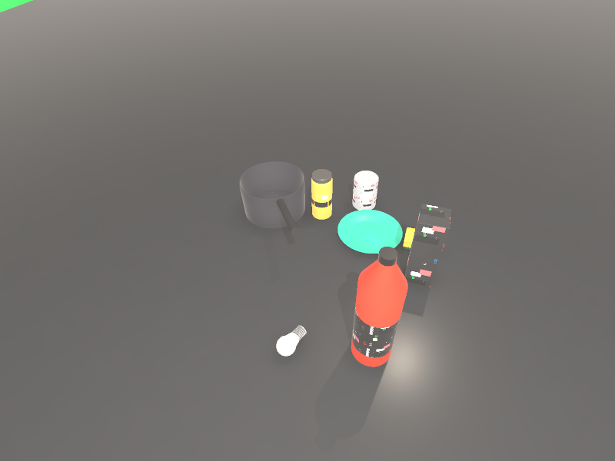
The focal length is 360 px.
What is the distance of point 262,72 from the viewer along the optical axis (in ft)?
6.73

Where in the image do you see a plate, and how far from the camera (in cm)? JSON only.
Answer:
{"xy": [369, 230], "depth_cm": 106.7}

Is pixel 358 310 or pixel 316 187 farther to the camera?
pixel 316 187

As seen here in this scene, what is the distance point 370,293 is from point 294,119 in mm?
1185

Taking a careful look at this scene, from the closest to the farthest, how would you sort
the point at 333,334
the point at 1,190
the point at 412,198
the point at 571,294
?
the point at 333,334
the point at 571,294
the point at 412,198
the point at 1,190

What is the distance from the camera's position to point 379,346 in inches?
27.87

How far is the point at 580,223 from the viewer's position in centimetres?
107.0

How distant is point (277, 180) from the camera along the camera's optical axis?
1203mm

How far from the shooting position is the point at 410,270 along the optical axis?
0.90 meters

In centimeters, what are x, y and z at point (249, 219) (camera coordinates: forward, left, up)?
(111.6, 18.1, 3.5)

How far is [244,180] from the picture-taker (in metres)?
1.12

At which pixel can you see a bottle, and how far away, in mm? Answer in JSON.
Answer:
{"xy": [378, 309], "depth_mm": 621}

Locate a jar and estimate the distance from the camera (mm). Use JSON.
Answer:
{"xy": [321, 194], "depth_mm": 1038}

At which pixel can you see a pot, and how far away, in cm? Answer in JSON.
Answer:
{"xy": [274, 187], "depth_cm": 121.9}

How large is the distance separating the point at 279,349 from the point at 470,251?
23.66 inches

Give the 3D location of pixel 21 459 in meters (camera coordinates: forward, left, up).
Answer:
(0.659, 0.529, -0.422)

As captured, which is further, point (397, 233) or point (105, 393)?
point (397, 233)

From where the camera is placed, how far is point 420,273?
89.5 cm

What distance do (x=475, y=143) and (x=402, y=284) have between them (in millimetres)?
1049

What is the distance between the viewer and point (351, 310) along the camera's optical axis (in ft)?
2.86

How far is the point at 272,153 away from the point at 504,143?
92.0 cm
